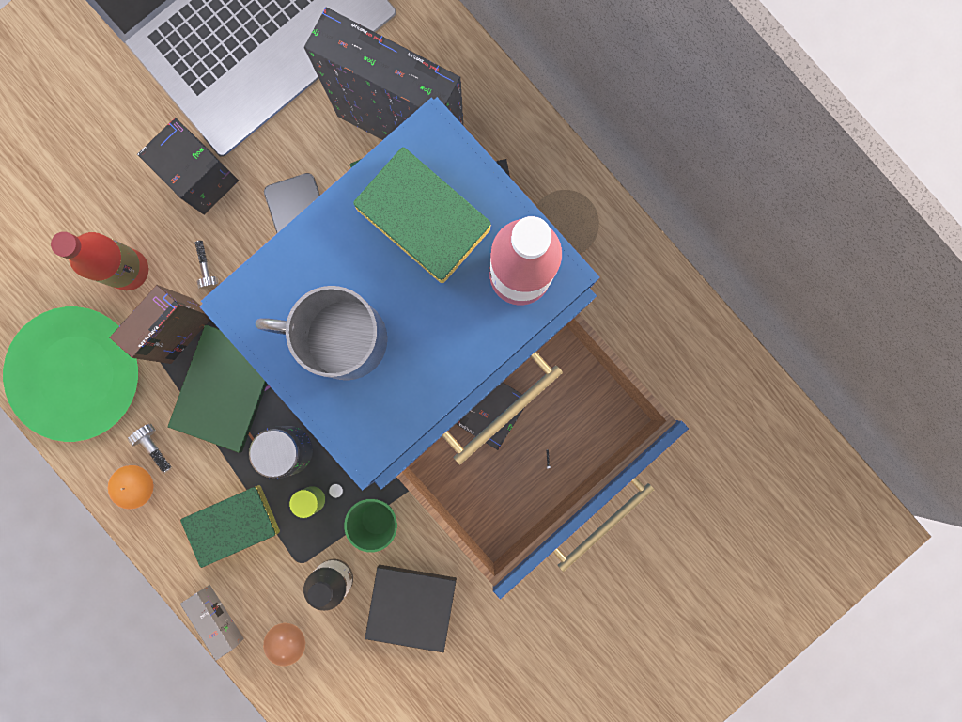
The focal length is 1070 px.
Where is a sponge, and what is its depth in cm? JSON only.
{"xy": [422, 214], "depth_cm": 101.2}
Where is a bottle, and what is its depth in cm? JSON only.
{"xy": [524, 260], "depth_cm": 84.2}
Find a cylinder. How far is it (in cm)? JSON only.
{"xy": [307, 501], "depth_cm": 141.5}
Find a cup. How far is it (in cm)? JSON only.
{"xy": [370, 525], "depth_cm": 148.1}
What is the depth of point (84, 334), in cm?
149.1
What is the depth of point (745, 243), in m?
1.36
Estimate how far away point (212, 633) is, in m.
1.41
